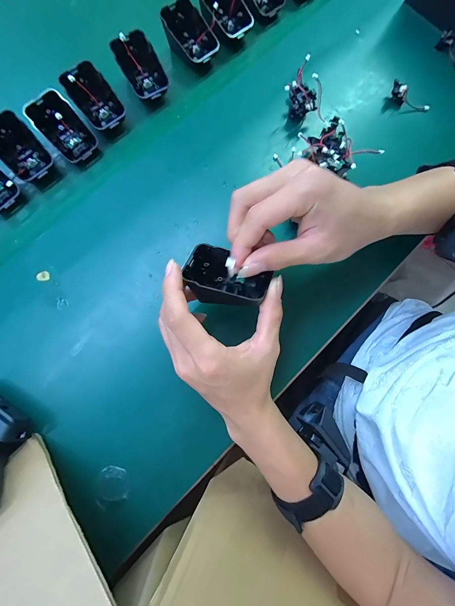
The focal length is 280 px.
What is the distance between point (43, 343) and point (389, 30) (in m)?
0.58

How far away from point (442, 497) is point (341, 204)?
291 millimetres

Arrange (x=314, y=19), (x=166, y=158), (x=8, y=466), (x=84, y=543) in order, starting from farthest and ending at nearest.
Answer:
(x=314, y=19), (x=166, y=158), (x=8, y=466), (x=84, y=543)

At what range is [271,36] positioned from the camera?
14.76 inches

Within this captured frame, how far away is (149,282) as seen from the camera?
0.993ft

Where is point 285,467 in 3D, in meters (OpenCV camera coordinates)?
(0.051, 0.145, 0.249)

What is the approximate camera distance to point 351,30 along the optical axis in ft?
1.23

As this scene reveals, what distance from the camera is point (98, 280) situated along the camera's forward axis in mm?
302

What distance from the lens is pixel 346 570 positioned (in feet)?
0.84

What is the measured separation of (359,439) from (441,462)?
83mm

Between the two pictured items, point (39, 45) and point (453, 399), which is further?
point (39, 45)

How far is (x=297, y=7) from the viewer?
38.4cm

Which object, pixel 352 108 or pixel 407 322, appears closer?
pixel 352 108

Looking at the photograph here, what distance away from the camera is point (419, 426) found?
0.29 meters

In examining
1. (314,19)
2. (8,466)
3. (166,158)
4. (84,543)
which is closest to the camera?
(84,543)

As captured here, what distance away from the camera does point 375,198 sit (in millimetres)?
219

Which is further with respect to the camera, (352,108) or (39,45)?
(39,45)

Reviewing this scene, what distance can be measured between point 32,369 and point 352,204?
1.068 feet

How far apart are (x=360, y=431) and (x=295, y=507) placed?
0.443 feet

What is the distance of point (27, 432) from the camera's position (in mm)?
269

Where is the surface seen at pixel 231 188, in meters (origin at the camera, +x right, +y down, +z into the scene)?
(0.005, -0.133, 0.328)

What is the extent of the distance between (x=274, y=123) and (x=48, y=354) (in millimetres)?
375

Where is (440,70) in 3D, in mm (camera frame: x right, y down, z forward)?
(268, -292, 355)
